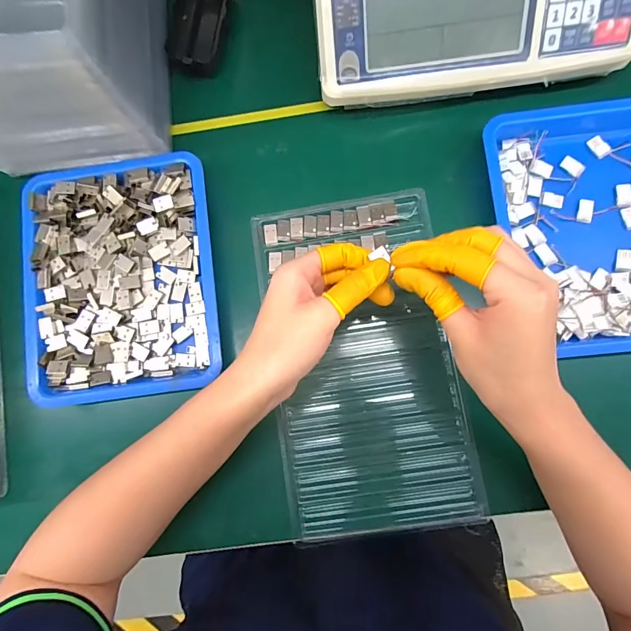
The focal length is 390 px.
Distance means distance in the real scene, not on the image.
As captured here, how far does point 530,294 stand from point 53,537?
1.117ft

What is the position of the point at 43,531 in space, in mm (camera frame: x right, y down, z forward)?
(-193, 153, 275)

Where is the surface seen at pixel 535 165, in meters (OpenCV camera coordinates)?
(0.201, -0.137, 0.354)

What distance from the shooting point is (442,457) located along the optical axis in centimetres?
33.4

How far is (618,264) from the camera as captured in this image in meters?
0.341

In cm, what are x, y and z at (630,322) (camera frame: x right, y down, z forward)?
(26.5, 0.6, 32.6)

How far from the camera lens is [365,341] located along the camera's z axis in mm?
350

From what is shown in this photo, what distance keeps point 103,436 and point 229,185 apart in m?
0.261

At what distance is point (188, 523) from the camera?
32.6cm

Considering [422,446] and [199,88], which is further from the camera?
[199,88]

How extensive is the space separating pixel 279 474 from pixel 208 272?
0.189m

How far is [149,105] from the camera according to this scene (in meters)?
0.342

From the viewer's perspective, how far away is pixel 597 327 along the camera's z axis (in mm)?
322

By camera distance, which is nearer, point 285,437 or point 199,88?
point 285,437

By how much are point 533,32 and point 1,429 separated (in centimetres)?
58.9

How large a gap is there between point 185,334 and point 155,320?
0.098 ft

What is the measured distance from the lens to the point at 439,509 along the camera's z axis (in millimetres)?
328

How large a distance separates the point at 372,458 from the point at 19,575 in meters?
0.270

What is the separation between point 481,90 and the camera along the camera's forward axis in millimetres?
354

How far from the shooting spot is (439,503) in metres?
0.329
